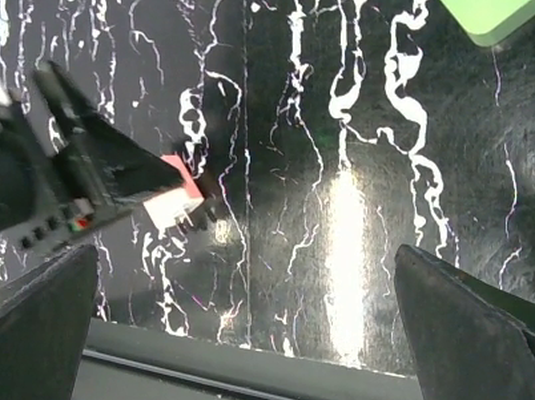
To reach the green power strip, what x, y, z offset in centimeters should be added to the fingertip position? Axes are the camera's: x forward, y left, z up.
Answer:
[12.3, -12.9, 11.7]
